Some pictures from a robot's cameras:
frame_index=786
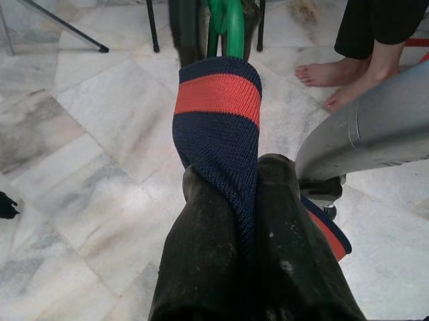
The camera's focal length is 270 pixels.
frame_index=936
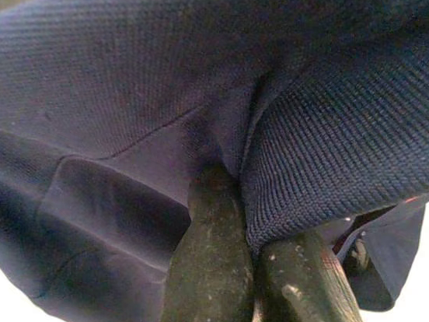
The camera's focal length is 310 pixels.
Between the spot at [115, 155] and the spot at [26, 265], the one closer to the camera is the spot at [115, 155].
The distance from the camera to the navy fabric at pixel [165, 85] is 0.062 m.
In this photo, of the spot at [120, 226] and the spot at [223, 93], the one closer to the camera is the spot at [223, 93].
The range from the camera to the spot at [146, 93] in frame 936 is 0.062 m.
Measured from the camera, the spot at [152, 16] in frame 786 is 1.005 m away.
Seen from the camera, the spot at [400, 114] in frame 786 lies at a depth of 0.254 m.
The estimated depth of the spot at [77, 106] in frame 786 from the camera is 0.997 m.
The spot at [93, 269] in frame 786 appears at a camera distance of 0.791 m.
